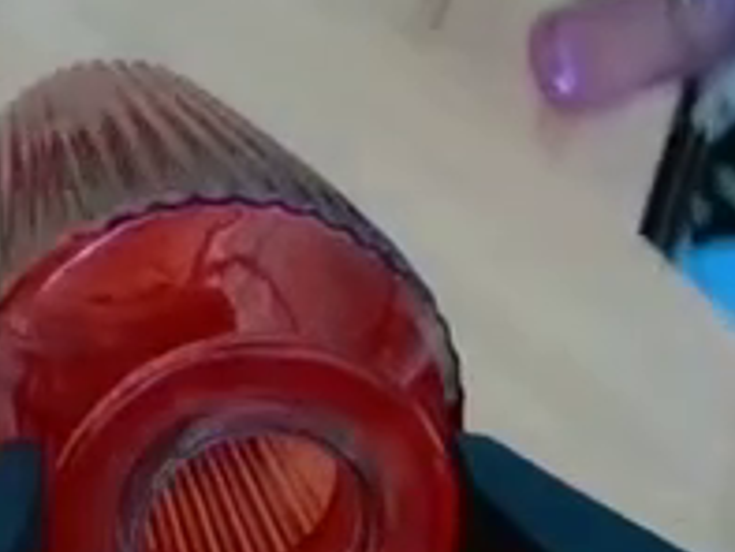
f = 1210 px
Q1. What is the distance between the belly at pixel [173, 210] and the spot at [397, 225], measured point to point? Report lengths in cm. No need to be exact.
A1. Close to 31 centimeters.

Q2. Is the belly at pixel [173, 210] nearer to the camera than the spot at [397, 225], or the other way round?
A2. The belly at pixel [173, 210] is closer to the camera.

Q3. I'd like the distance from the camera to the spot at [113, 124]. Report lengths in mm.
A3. Estimated at 129 millimeters.

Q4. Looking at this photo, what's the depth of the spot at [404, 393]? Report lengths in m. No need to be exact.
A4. I'd estimate 0.10 meters.

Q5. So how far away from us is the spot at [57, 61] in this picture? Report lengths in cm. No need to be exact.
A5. Close to 34 centimeters.

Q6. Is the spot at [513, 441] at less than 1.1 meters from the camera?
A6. yes

